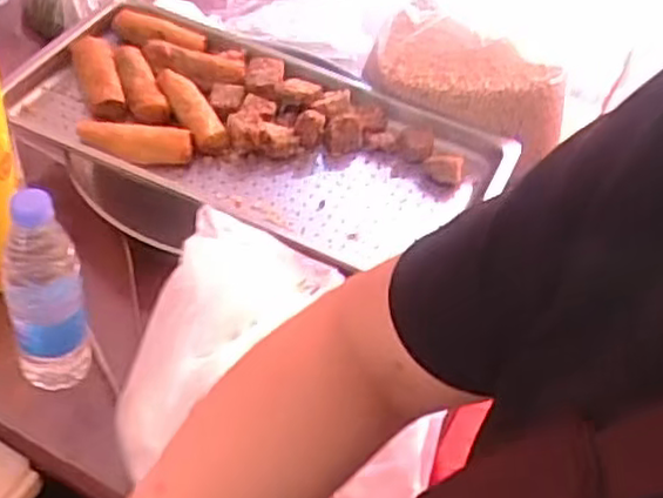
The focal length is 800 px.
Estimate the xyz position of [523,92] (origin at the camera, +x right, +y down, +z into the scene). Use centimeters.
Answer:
(20.8, -17.1, 90.4)

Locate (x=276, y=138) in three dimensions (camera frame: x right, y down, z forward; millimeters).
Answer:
(-62, -124, 895)

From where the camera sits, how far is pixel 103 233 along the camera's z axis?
0.818 meters

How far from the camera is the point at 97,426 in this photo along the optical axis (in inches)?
27.72

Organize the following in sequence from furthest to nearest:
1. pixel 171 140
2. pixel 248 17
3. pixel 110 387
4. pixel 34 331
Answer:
pixel 248 17, pixel 171 140, pixel 110 387, pixel 34 331

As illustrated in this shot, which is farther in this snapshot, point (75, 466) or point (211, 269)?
point (75, 466)

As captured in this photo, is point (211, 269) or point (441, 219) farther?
point (441, 219)

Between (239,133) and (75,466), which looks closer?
(75,466)

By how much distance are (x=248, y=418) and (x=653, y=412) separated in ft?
0.629

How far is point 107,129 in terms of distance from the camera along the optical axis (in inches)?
33.52

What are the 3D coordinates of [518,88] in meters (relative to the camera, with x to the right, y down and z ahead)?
(0.201, -0.175, 0.903)

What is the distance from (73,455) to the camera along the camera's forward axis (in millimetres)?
695

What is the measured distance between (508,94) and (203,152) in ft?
1.115

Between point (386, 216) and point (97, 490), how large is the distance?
0.395 metres

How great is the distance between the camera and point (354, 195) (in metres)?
0.864

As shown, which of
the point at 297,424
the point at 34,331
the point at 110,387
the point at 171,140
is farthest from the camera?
the point at 171,140

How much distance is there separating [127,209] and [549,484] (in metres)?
0.642

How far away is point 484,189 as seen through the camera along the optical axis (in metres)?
0.913

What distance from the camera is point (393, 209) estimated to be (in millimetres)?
863

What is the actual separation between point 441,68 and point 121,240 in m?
0.397

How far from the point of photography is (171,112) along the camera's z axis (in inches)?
35.61

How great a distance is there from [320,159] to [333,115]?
53 mm

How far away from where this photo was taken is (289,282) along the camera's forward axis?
2.213 feet
